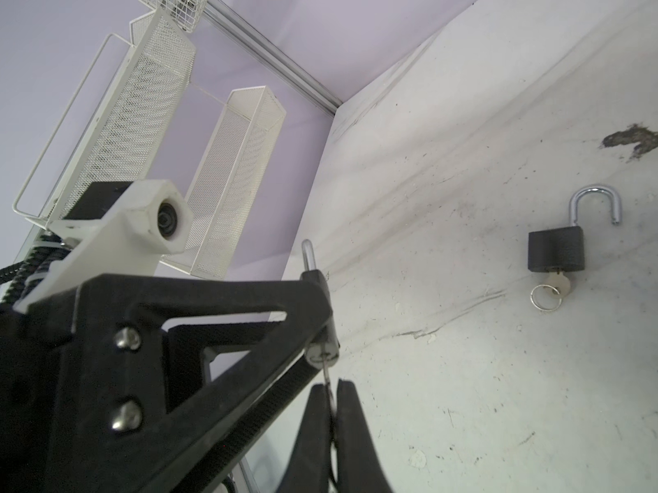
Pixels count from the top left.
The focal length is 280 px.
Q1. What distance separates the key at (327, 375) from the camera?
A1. approximately 103 mm

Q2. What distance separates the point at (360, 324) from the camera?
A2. approximately 353 mm

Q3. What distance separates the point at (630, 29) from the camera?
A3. approximately 214 mm

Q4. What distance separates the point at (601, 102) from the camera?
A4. approximately 214 mm

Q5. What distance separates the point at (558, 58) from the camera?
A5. approximately 255 mm

